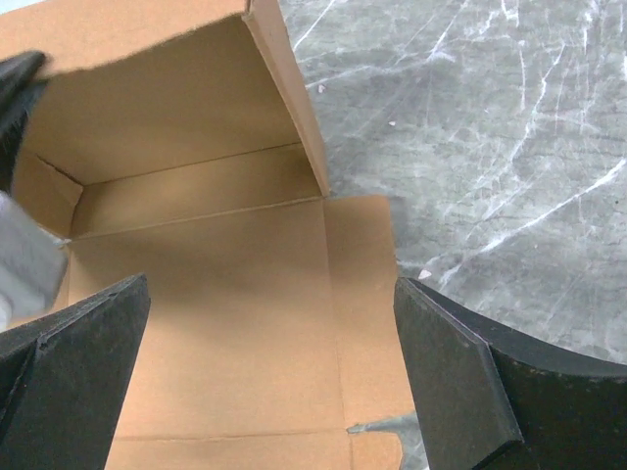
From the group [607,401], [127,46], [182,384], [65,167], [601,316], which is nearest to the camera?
[607,401]

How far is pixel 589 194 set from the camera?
1.064ft

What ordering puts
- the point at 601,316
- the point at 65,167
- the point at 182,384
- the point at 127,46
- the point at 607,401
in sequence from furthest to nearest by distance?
the point at 65,167, the point at 182,384, the point at 601,316, the point at 127,46, the point at 607,401

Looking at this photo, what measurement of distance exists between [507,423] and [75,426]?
0.299 feet

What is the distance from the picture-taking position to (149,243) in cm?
38.8

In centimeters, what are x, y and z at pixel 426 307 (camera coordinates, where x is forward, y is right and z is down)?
(11.5, 3.0, 1.9)

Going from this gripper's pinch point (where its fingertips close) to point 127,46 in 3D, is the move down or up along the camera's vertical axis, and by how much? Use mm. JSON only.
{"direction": "up", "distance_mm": 117}

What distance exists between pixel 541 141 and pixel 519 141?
0.61 inches

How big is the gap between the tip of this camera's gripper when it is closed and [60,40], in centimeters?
20.1

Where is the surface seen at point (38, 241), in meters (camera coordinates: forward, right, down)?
(0.150, -0.101, 0.002)

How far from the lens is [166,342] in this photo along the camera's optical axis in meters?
0.36

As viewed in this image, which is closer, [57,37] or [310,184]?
[57,37]

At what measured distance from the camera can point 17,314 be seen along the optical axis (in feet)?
0.47

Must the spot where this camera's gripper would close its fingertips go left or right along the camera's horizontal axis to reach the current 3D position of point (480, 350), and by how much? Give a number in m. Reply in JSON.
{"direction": "right", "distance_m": 0.047}

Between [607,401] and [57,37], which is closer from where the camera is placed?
[607,401]

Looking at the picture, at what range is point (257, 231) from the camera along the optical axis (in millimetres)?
369

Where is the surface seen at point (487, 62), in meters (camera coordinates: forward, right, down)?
(0.370, 0.148, -0.148)

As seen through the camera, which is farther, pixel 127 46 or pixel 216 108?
pixel 216 108

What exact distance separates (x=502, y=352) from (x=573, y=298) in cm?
27.1

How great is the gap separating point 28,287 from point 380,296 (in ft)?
0.81

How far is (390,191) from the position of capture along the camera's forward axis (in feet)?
1.17

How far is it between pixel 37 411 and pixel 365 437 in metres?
0.27

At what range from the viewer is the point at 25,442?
3.00 inches

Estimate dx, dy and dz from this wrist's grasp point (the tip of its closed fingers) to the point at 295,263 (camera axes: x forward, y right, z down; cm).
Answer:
(20.5, -0.1, 0.6)

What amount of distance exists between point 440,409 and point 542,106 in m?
0.32

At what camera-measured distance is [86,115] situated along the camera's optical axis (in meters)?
0.32

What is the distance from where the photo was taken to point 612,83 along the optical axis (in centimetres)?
34.4
